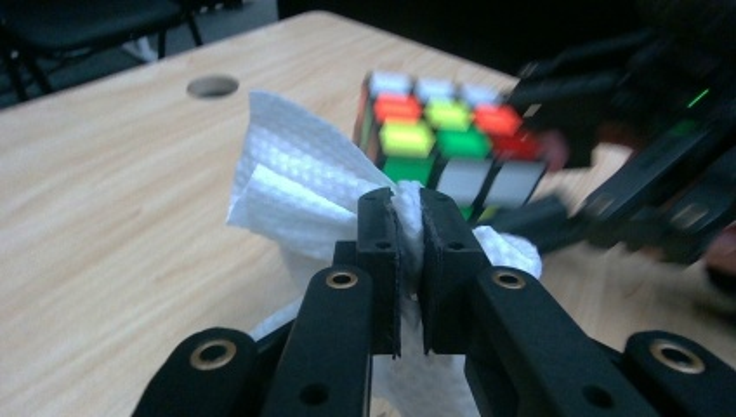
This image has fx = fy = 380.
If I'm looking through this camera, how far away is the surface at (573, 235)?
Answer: 0.125 metres.
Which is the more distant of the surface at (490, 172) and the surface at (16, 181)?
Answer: The surface at (16, 181).
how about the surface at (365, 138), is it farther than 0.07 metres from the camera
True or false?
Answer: True.
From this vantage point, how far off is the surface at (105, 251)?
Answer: 0.227 metres.
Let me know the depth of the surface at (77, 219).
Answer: 0.243 metres.
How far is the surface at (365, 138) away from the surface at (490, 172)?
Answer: 0.044 metres.
